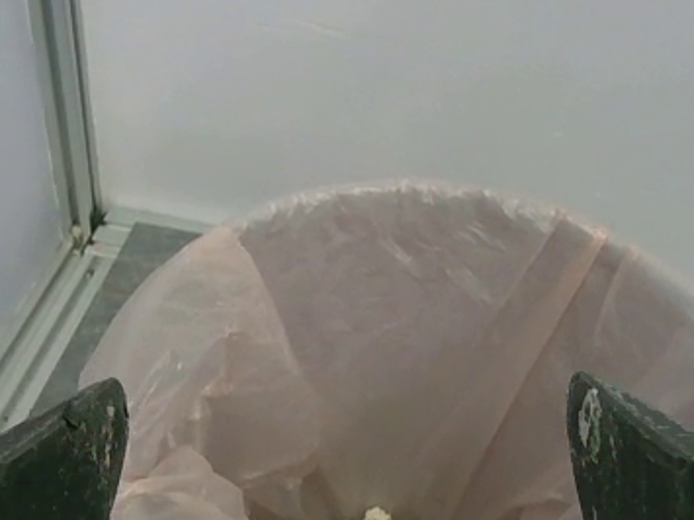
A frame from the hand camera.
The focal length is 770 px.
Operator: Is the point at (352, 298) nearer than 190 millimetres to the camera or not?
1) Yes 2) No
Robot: 2) No
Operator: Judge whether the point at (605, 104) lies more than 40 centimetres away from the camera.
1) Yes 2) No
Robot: 1) Yes
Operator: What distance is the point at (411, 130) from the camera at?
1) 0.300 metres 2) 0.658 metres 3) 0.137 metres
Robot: 2) 0.658 metres
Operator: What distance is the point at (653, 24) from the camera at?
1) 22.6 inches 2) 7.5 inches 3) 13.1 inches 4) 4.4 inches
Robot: 1) 22.6 inches
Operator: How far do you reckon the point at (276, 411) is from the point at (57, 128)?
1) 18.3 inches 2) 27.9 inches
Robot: 1) 18.3 inches
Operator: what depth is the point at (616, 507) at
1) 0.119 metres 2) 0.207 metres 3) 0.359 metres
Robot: 1) 0.119 metres
